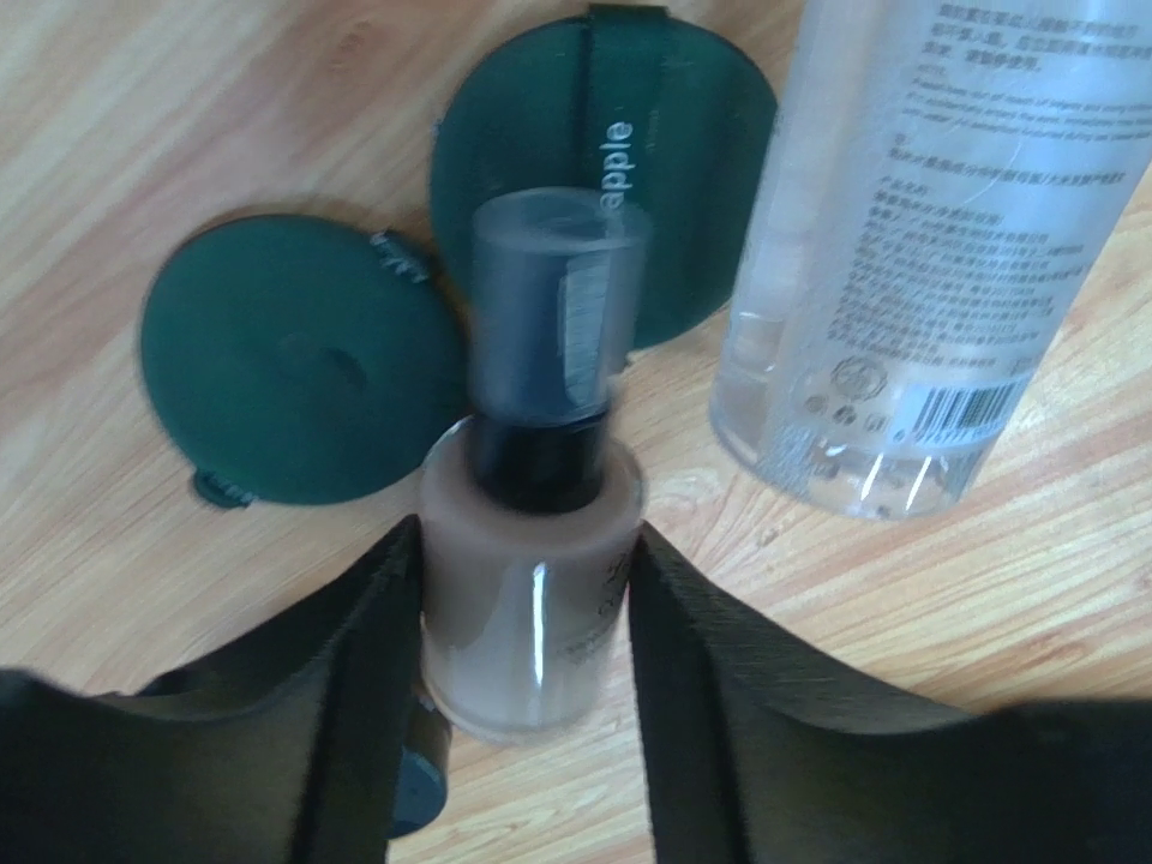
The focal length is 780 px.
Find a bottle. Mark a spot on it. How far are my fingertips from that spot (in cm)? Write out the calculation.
Where the fingertips would meet: at (525, 539), depth ≈ 14.9 cm
Bottle: at (979, 112), depth ≈ 7.5 cm
Forward = object depth − fingertip depth = 7.5 − 14.9 = -7.4 cm
Right of the fingertips ≈ 4.5 cm
Down from the fingertips ≈ -5.1 cm
Total distance = √(forward² + right² + down²) = √((-7.4)² + 4.5² + (-5.1)²) = 10.1 cm
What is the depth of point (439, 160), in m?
0.109
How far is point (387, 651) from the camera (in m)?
0.111
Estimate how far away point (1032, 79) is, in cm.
7.3
